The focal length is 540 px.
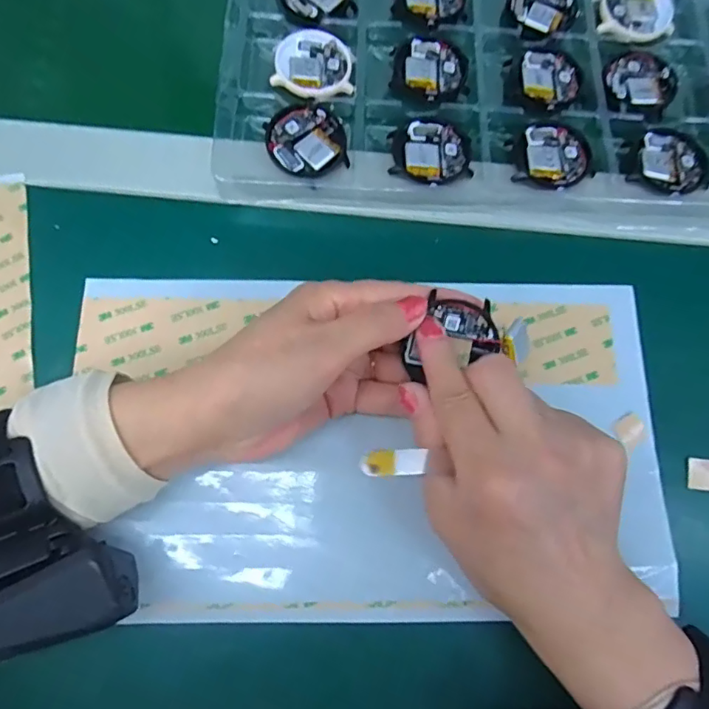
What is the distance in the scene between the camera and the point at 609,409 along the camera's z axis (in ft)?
0.93

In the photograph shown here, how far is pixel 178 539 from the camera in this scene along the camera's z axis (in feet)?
0.85

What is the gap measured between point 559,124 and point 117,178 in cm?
25.7

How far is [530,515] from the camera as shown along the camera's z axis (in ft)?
0.65

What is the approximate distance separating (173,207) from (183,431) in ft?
0.51

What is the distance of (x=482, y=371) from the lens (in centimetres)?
22.1

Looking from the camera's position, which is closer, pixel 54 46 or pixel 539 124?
pixel 539 124

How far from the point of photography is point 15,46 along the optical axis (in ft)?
1.41

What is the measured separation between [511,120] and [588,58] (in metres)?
0.07

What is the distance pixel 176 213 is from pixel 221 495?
16.4 cm

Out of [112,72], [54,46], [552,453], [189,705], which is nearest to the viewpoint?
[552,453]

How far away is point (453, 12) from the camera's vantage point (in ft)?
1.13

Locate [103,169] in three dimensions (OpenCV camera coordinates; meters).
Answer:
(-0.143, -0.105, 0.309)

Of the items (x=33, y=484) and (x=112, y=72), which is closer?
(x=33, y=484)

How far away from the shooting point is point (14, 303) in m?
0.29

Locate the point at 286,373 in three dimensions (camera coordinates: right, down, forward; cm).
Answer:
(-2.7, 0.8, 21.8)

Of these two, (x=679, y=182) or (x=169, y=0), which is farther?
(x=169, y=0)

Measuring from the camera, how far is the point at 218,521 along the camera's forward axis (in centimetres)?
26.8

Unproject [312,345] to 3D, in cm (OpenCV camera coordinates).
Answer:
(-1.7, -0.4, 21.8)

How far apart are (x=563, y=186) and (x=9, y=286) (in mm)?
307

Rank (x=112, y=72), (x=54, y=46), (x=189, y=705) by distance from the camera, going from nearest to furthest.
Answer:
(x=189, y=705) → (x=54, y=46) → (x=112, y=72)

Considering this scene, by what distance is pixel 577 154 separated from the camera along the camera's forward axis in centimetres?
31.3

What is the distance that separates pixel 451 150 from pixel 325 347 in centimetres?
16.2
